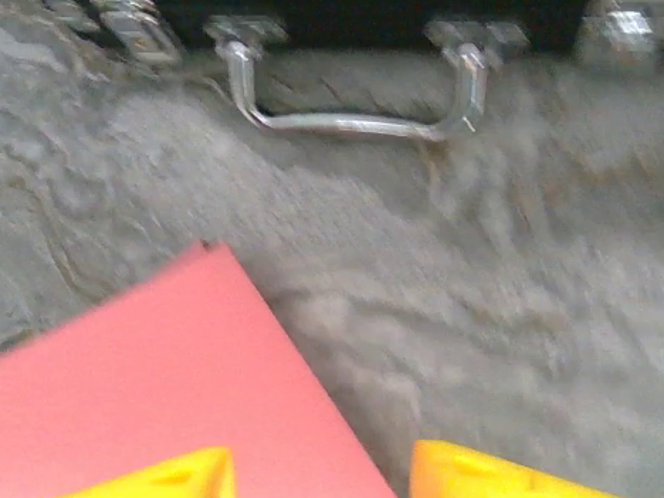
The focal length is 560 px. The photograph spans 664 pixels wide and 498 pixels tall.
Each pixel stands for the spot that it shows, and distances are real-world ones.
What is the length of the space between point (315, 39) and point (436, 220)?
0.093 m

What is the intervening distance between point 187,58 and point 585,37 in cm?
17.9

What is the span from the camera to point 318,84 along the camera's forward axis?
0.832 ft

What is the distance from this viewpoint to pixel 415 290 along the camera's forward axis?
21.9 centimetres

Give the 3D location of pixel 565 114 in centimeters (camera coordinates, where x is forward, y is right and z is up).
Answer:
(22.4, 9.3, 5.4)

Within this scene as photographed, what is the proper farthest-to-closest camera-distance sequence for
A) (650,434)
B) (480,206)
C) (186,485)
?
(480,206) → (650,434) → (186,485)

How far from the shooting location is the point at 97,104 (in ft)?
0.919

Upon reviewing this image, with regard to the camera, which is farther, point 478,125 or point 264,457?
point 478,125

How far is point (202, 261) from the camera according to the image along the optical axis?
0.700 feet

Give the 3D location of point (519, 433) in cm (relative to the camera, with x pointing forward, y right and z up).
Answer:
(19.7, 6.7, -6.6)

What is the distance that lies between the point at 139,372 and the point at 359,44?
16.1cm

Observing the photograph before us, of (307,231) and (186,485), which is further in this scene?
(307,231)

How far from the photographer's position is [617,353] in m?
0.197

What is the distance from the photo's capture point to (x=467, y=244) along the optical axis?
8.63 inches

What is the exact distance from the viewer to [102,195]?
26.5 cm

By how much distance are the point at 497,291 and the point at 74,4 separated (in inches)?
8.52

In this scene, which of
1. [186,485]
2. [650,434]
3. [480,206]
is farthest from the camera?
[480,206]

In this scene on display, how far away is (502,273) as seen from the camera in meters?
0.213

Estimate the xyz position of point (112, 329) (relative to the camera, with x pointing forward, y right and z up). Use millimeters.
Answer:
(209, -84, -31)

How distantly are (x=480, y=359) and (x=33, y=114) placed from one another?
254mm

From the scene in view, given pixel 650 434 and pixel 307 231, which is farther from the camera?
pixel 307 231

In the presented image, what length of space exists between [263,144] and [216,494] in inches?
7.52

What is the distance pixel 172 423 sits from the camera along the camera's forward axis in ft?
0.641
